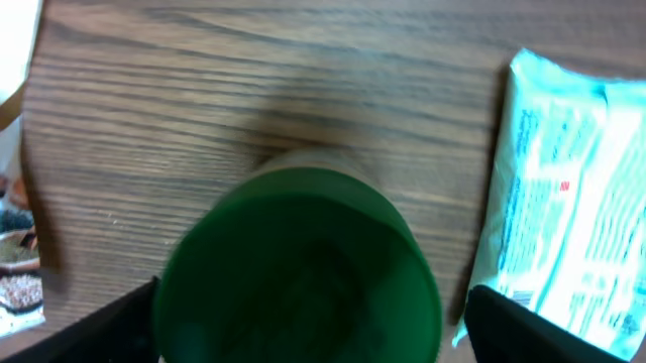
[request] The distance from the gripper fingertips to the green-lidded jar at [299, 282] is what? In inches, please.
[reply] Around 1.3 inches
